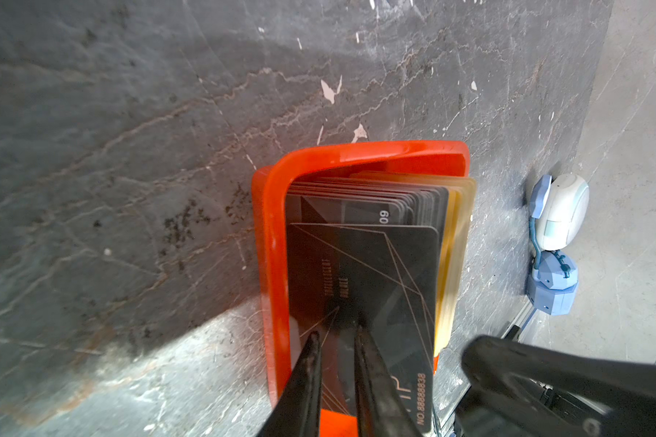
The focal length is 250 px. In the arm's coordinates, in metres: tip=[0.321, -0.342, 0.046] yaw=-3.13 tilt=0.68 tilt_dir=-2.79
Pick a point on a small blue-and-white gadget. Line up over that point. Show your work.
Small blue-and-white gadget: pixel (559, 211)
Going straight down, the gripper lands at: (337, 348)
Error right in the picture ~ 0.376 m
Error up in the picture ~ -0.013 m (measured parallel to the ground, though from here the point appears above the landing spot)
Picture right, in the arm's axes = (cos(yaw), sin(yaw)) = (cos(-3.13), sin(-3.13)) = (-1.000, -0.012)
Picture up, in the arm's axes = (-sin(yaw), cos(yaw)) = (0.012, -1.000)
Move = error right * picture right + error up * picture up = 0.376 * (-1.000, -0.012) + (-0.013) * (0.012, -1.000) = (-0.376, 0.008) m
New position = tip + move = (0.321, -0.342) + (-0.376, 0.008) = (-0.055, -0.334) m
Distance to move = sqrt((-0.376)**2 + 0.008**2) = 0.376 m
Already lined up (within 0.02 m)? 0.376 >= 0.02, so no
